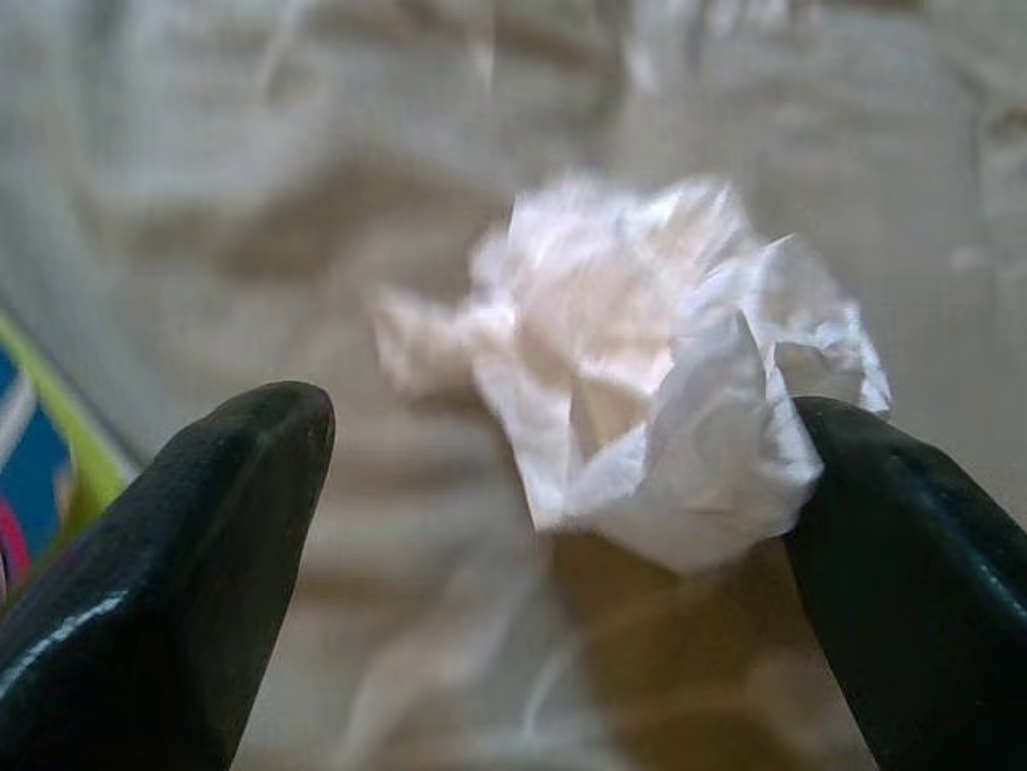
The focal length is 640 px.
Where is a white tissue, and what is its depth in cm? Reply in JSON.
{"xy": [636, 338], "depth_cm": 10.3}
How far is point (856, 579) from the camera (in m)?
0.074
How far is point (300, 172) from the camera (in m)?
0.154
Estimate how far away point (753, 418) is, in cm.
7.9
